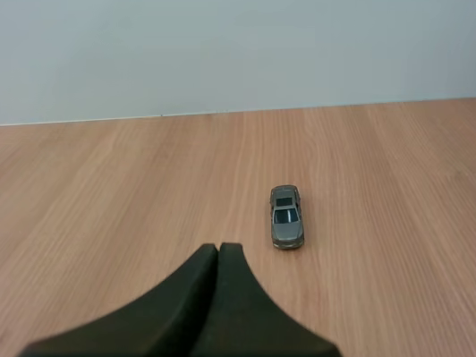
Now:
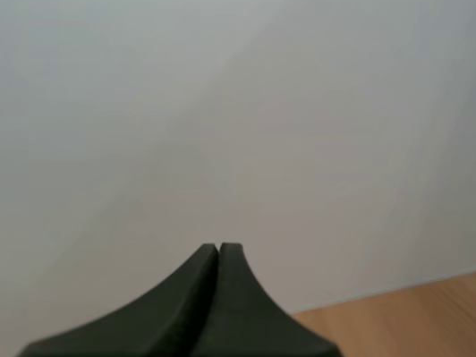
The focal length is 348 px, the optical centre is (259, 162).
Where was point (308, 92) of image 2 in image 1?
out of view
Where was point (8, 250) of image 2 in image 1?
out of view
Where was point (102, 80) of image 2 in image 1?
out of view
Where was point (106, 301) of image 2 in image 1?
[152, 71]
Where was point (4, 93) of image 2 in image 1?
out of view
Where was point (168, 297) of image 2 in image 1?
on the gripper
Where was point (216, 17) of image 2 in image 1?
out of view
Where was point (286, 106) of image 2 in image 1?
out of view
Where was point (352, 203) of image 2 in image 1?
out of view
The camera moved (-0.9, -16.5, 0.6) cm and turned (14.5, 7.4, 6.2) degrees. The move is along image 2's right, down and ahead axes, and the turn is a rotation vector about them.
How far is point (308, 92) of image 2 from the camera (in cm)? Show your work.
Same point in image 1: out of view, so can't triangulate
Depth ≈ 37.9 cm
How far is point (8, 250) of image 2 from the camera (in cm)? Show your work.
Same point in image 1: out of view, so can't triangulate
Depth ≈ 39.9 cm
